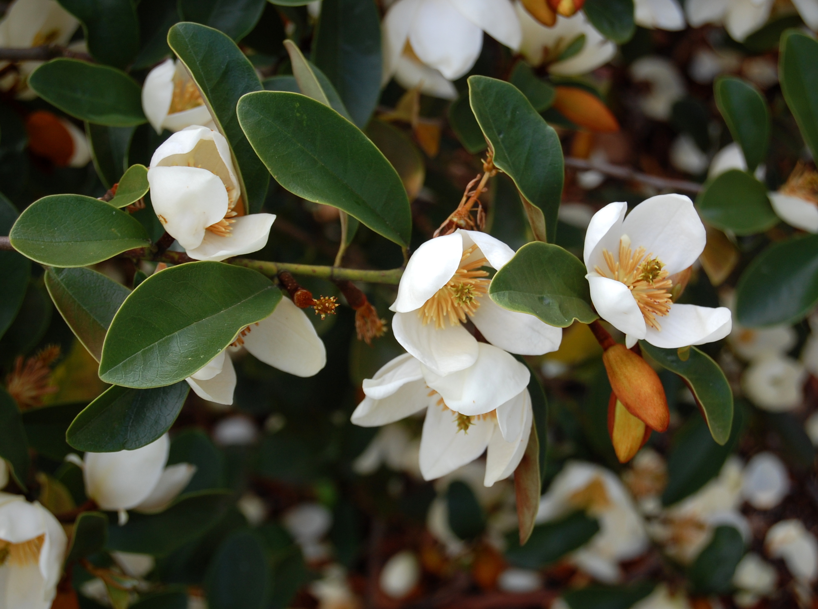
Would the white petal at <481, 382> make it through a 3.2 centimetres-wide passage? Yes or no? yes
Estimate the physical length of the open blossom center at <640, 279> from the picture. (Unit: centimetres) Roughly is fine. 2
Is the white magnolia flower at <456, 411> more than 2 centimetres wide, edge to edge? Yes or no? yes
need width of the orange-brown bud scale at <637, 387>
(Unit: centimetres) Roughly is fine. 1
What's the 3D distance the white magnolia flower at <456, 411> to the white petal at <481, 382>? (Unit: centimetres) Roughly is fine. 1
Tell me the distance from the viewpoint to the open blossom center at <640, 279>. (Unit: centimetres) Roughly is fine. 22
